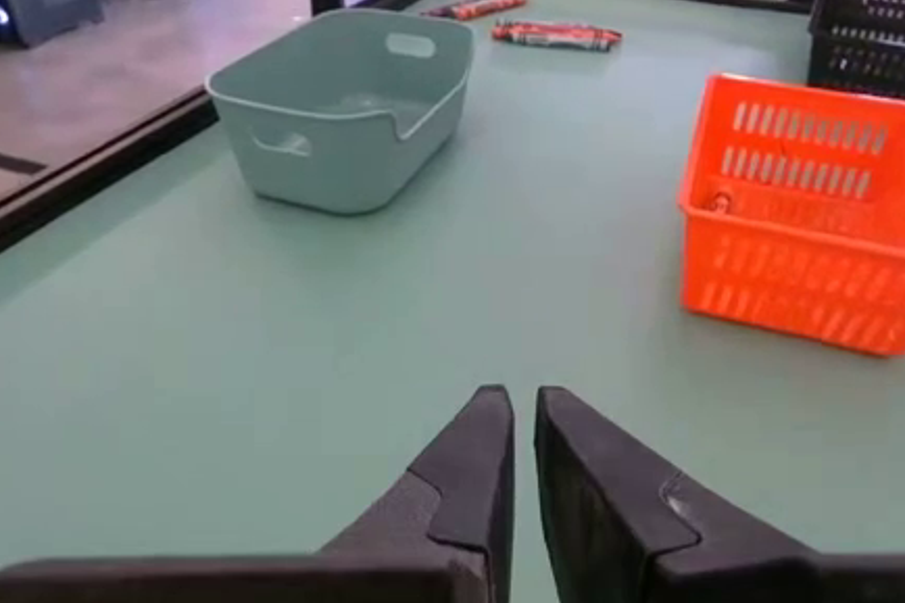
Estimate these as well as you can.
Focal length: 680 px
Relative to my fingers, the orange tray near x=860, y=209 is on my right.
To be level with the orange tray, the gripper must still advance 27.1 centimetres.
